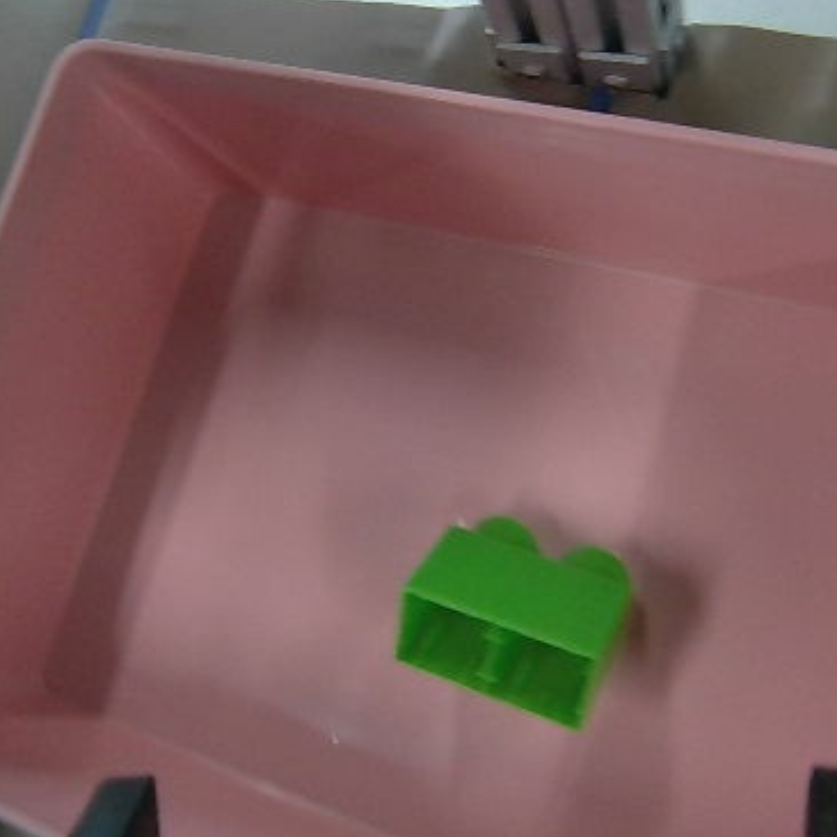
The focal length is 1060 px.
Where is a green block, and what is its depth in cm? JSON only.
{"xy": [517, 625], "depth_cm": 33.0}
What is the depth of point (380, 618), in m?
0.389
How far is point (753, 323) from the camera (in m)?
0.368
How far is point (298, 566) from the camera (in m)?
0.403
